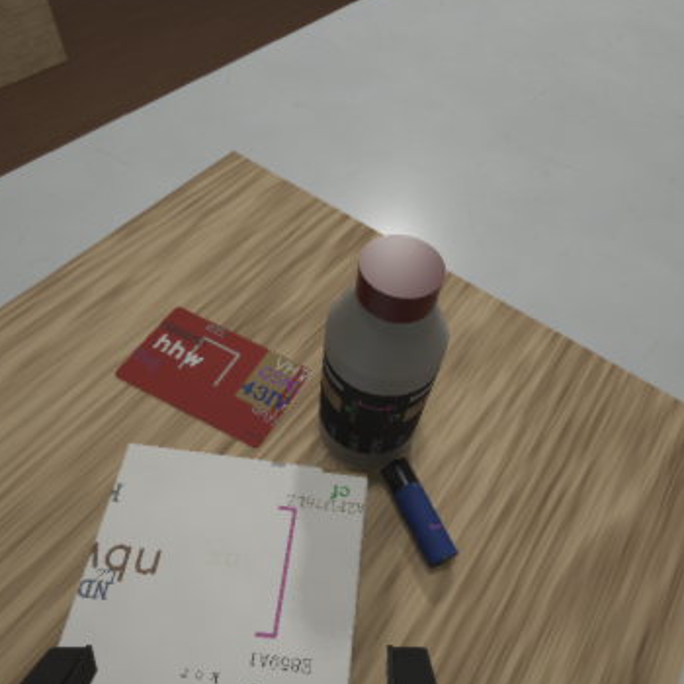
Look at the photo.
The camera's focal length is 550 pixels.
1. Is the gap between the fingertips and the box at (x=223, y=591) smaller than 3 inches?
No
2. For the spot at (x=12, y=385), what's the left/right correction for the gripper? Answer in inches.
5.8 inches left, approximately.
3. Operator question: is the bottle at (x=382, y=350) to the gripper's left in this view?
No
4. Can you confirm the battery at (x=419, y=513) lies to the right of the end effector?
Yes
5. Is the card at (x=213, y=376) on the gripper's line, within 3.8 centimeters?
No
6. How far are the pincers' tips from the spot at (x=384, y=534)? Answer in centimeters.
About 14.9 centimeters.
